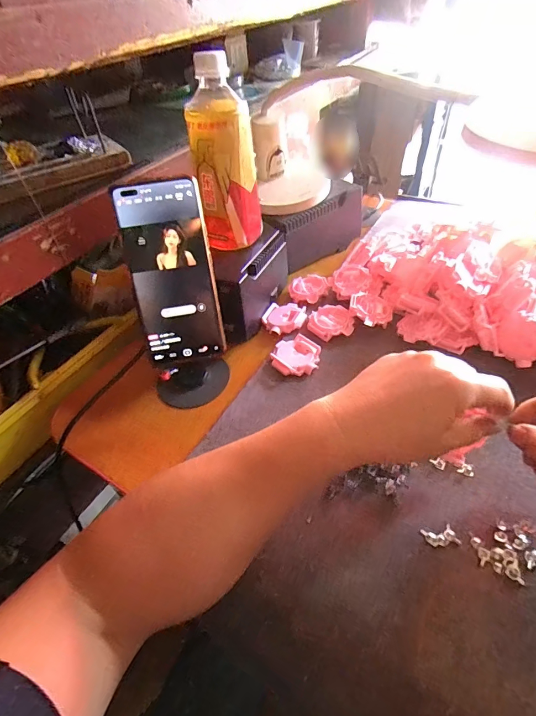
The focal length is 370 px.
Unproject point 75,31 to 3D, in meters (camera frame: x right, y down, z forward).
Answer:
(-0.174, -0.295, 0.336)

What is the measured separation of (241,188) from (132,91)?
0.403m

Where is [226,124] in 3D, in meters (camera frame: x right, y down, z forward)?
(-0.041, -0.232, 0.370)

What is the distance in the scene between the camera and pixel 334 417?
0.252 metres

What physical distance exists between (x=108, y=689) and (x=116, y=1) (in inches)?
22.46

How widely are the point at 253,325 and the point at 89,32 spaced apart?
1.045 feet

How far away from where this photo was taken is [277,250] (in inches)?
18.57

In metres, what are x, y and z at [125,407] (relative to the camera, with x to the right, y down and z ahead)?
(-0.150, 0.052, 0.391)

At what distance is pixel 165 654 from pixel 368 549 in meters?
0.161

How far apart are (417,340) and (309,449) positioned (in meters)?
0.230

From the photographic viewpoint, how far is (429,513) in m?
0.295

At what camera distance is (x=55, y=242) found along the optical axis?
36.1 cm

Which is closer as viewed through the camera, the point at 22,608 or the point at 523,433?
the point at 22,608

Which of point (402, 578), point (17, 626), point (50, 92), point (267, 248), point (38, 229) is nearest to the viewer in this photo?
point (17, 626)

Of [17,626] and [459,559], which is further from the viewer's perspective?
[459,559]

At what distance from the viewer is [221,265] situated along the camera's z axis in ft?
1.500

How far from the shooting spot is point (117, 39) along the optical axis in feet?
1.219

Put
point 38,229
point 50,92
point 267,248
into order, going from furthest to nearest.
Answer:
1. point 50,92
2. point 267,248
3. point 38,229

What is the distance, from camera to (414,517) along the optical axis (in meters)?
0.294

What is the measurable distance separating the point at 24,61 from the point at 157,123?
41.8cm

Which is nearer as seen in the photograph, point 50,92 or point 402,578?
point 402,578

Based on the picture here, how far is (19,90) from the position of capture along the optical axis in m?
0.589

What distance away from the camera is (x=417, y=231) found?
0.584 meters
